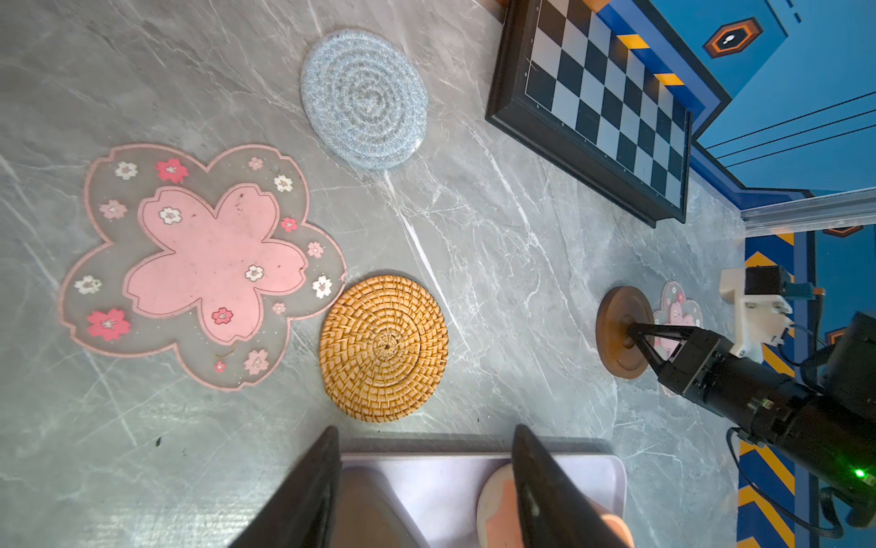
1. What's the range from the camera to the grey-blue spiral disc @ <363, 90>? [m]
0.252 m
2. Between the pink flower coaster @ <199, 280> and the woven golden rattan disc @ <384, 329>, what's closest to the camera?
The pink flower coaster
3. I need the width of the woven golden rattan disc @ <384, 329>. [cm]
10.5 cm
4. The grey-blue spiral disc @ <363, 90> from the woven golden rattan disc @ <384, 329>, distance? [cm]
18.4 cm
